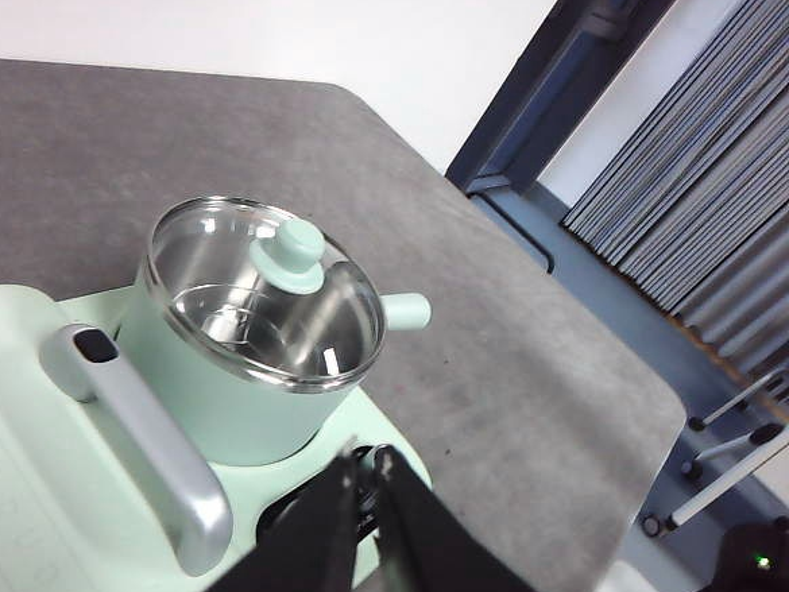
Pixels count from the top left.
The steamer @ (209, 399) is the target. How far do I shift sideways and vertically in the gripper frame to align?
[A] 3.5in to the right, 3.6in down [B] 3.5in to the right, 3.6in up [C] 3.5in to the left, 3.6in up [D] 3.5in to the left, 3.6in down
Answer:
D
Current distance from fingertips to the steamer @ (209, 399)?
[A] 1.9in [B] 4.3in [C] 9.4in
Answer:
C
